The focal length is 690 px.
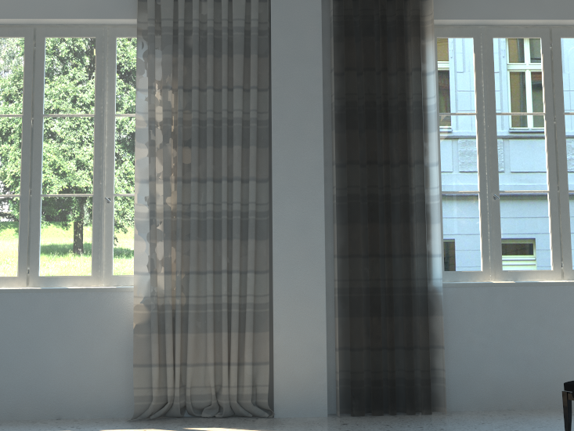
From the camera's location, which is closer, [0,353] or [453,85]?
[0,353]

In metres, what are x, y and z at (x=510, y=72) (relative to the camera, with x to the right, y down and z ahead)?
(1.73, -1.11, 5.33)

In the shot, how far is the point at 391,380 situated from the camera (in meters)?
4.83

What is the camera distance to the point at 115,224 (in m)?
5.20

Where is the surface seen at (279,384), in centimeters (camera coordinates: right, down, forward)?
(-5, 118, 484)

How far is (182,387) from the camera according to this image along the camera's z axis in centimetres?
490

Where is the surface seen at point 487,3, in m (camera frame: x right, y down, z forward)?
(1.54, -1.62, 5.28)

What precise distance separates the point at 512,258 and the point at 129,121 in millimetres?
3060

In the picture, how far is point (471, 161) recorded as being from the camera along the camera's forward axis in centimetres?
525

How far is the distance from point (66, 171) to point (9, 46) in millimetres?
1054

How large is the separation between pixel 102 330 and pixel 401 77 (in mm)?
2828

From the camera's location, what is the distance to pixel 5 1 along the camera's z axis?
208 inches

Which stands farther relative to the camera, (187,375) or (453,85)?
(453,85)

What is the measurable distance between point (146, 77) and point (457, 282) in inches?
108

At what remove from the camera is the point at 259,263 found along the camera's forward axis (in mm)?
5004

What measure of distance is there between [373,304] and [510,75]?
2088 millimetres

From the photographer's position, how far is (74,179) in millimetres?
5234

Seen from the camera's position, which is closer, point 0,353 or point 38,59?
point 0,353

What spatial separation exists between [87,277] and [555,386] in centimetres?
350

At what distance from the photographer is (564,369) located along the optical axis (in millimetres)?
4968

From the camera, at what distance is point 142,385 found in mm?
4831
